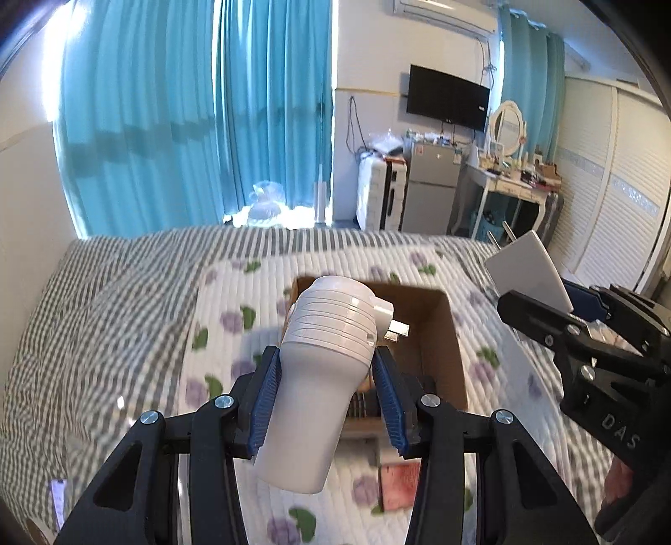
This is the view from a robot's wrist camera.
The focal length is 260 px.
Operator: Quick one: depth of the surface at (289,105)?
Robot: 168.2 cm or so.
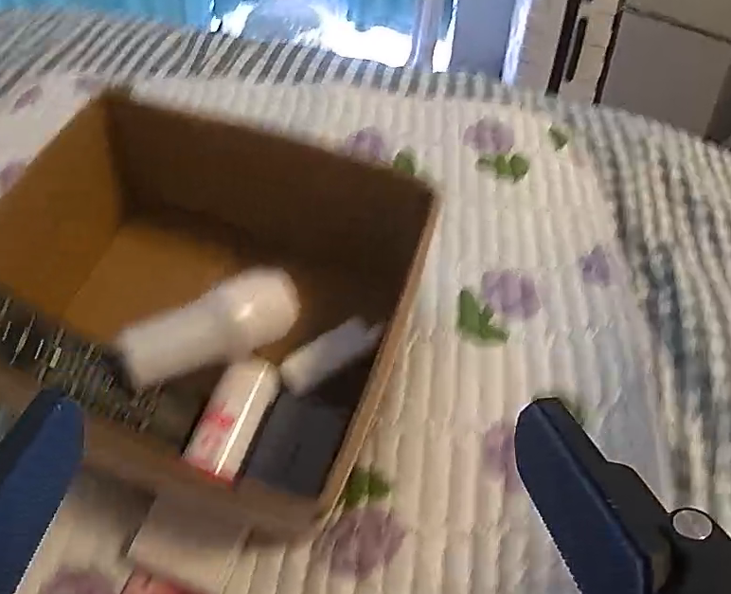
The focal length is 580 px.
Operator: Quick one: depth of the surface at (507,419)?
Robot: 32.6 cm or so.
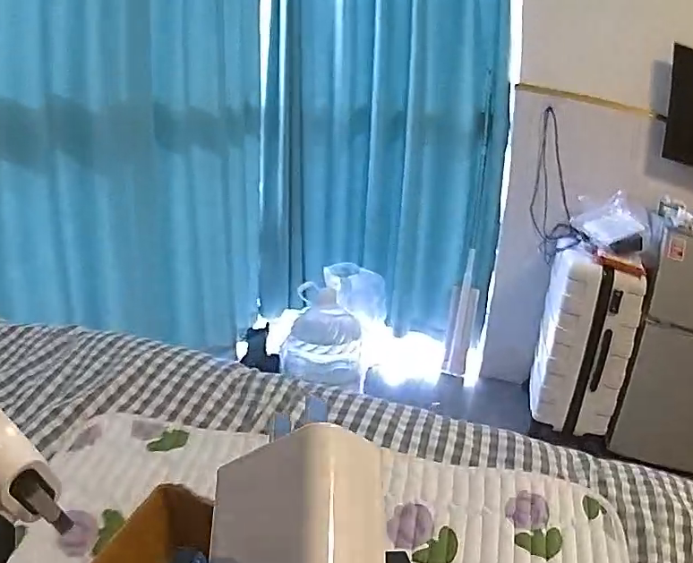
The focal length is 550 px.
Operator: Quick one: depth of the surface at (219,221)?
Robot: 190.4 cm or so.
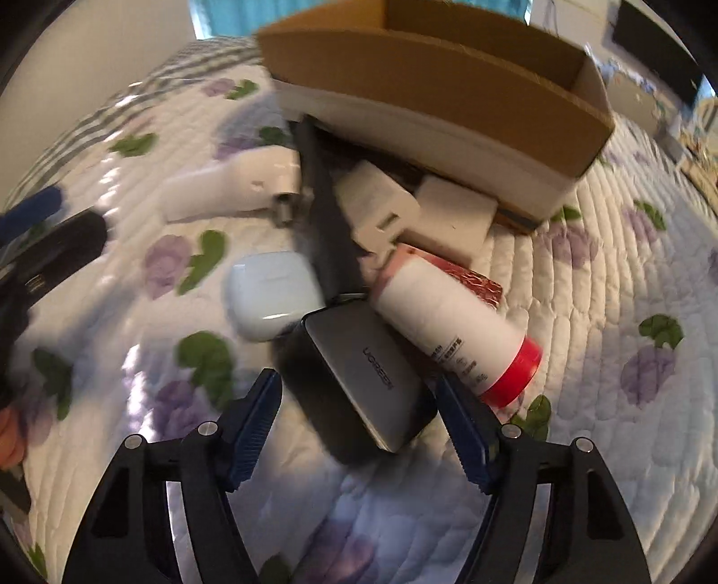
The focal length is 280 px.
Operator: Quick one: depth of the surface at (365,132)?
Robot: 15.4 cm or so.
